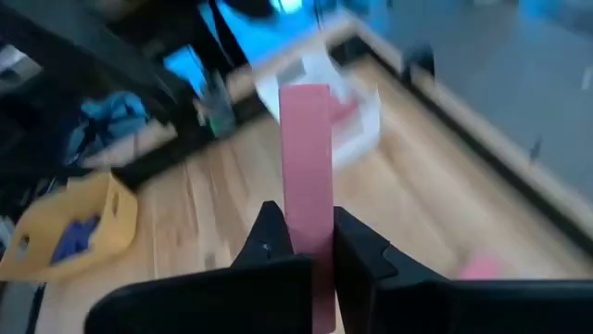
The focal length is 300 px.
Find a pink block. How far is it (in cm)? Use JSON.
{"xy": [306, 100], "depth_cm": 8.5}
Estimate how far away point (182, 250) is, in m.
0.479
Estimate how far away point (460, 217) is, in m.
0.362
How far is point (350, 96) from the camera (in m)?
0.474
